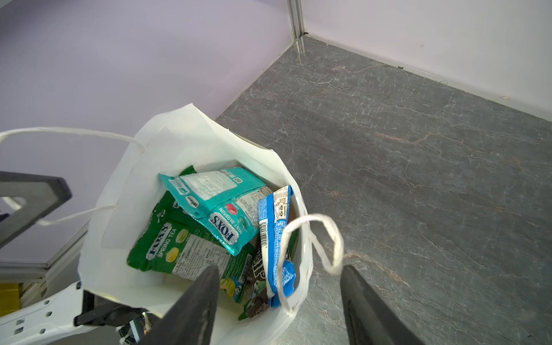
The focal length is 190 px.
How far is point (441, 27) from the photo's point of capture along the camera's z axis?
1.322 feet

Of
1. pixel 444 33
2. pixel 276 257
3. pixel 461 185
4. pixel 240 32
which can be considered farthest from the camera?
pixel 240 32

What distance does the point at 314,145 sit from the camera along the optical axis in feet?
1.560

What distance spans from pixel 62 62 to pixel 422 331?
0.735 m

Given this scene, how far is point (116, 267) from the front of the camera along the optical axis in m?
0.187

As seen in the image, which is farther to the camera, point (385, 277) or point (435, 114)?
point (435, 114)

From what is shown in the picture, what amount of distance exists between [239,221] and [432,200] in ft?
1.191

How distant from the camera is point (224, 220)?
220 mm

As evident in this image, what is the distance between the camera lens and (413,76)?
19.44 inches

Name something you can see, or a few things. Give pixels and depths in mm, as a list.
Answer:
- green packet (167,245): 234 mm
- blue packet (273,227): 210 mm
- teal packet (214,197): 231 mm

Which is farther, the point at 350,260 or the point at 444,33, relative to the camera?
the point at 444,33

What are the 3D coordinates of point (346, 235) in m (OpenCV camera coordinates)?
(0.132, 0.121, 0.373)

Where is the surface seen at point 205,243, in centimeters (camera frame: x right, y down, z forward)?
(-9.5, 9.3, 25.5)

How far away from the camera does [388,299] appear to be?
31.6 cm

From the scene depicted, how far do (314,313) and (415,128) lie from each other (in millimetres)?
412

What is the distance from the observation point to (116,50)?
0.391 meters

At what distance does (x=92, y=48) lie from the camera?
0.368 metres

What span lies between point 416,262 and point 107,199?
0.440 m
